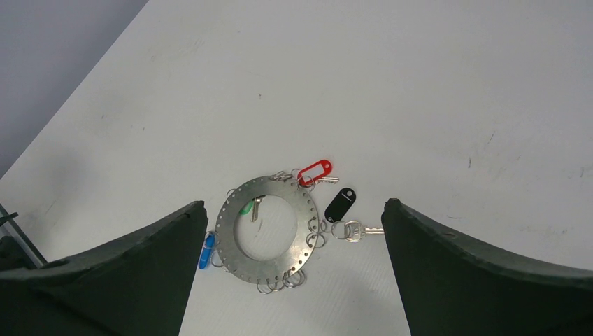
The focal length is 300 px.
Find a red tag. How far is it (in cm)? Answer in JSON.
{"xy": [317, 171], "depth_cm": 40.5}
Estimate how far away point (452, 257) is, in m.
0.083
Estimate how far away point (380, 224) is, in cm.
35.2
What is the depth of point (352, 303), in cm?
32.7
